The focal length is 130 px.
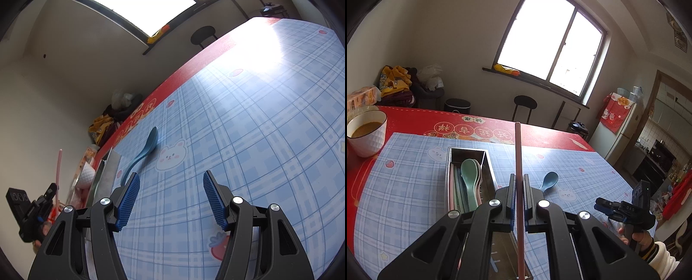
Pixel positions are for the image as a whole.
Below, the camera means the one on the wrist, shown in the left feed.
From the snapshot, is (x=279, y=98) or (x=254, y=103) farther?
(x=254, y=103)

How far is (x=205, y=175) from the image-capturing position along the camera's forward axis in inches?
4.21

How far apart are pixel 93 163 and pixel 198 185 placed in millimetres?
740

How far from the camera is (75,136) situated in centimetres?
95.6

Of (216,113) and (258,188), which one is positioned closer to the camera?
(258,188)

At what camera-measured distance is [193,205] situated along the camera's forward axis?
125 millimetres

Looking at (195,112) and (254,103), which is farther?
(195,112)

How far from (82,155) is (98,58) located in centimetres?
94.6

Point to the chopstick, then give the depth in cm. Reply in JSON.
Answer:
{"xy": [58, 169], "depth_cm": 22.4}

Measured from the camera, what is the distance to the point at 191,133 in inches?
7.75

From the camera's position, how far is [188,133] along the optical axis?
7.92 inches

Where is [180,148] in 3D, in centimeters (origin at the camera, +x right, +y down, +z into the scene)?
(1.5, 0.8, 19.7)

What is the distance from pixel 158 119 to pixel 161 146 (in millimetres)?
109

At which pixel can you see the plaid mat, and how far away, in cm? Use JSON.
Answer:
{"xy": [258, 129], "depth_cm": 11.4}

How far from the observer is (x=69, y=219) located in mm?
52

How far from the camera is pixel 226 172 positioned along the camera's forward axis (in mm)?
120

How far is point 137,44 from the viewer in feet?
3.075

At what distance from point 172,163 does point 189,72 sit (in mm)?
307

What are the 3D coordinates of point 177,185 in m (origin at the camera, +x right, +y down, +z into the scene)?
(0.009, 0.052, 0.158)
